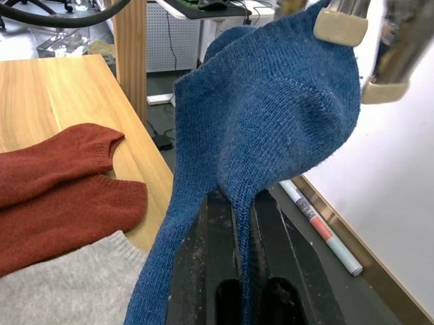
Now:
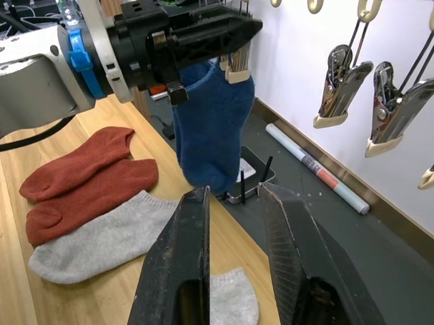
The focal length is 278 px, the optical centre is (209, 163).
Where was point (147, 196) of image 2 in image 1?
[124, 242]
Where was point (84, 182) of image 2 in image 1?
[31, 198]
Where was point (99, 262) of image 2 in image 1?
out of view
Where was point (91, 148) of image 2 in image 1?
[57, 149]
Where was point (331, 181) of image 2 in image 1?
[325, 232]
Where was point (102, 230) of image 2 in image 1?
[37, 291]
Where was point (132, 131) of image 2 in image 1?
[121, 137]
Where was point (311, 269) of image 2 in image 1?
on the gripper
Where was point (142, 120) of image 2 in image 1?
[137, 124]
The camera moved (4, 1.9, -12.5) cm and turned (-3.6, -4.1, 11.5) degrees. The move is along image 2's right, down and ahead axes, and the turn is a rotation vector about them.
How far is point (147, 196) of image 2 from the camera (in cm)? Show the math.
Match in image 1: (124, 242)
Lens distortion: small
With the camera's turn undone = (124, 242) rotated by (3.6, 4.1, -11.5) degrees = (161, 235)
Shift in y = 235 − 196 = 39 px
Pixels from centre = 235 − 163 = 72 px
Depth = (focal length × move down − pixels from centre × move ahead) / shift = (278 × 1.9 − 72 × (-12.5)) / 39 = (528.2 − (-900)) / 39 = 1428.2 / 39 = 36.6 cm
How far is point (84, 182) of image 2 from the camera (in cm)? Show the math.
Match in image 1: (31, 198)
Lens distortion: small
With the camera's turn undone = (31, 198) rotated by (3.6, 4.1, -11.5) degrees = (67, 210)
Shift in y = 210 − 182 = 28 px
Pixels from centre = 210 − 163 = 47 px
Depth = (focal length × move down − pixels from centre × move ahead) / shift = (278 × 1.9 − 47 × (-12.5)) / 28 = (528.2 − (-587.5)) / 28 = 1115.7 / 28 = 39.8 cm
